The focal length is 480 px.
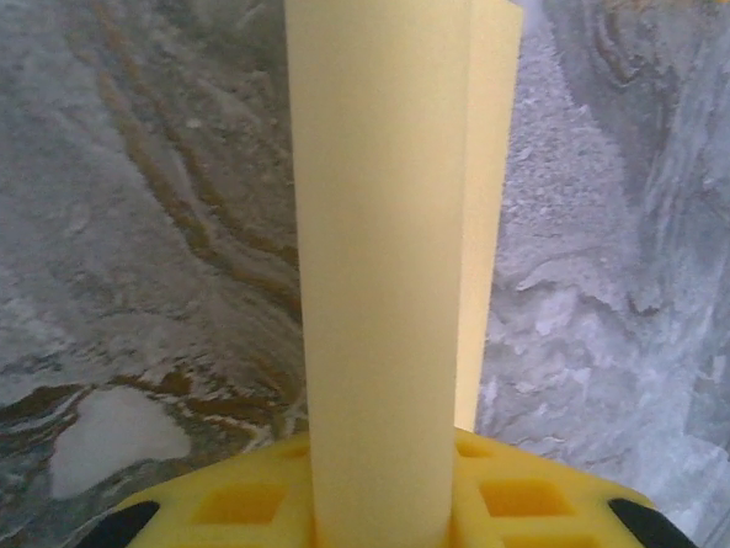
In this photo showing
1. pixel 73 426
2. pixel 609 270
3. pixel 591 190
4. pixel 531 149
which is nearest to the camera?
pixel 73 426

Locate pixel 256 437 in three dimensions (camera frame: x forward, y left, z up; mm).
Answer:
(99, 22, -33)

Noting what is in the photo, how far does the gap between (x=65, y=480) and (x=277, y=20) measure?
8.2 cm

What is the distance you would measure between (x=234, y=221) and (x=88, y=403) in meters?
0.04

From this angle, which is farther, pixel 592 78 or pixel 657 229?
pixel 657 229

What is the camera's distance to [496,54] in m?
0.10

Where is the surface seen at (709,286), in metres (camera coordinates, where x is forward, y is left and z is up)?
(0.259, -0.189, -0.007)

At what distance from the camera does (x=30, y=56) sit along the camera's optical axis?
62 millimetres

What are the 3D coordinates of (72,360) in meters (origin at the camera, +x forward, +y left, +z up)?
(0.074, 0.045, -0.013)

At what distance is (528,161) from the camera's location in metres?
0.13

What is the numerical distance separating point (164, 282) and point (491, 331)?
0.09m

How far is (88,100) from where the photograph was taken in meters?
0.07

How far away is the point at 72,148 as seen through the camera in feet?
0.22

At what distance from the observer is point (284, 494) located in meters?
0.07

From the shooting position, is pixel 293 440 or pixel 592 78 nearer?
pixel 293 440

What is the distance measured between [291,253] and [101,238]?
0.03m

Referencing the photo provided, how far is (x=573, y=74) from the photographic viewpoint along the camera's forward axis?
13.4cm

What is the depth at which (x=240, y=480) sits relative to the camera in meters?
0.07

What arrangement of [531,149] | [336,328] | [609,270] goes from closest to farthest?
[336,328] → [531,149] → [609,270]

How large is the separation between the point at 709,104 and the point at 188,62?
0.22 meters

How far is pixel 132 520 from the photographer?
0.06 meters

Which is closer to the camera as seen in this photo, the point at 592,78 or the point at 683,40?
the point at 592,78

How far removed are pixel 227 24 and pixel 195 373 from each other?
5.9 cm
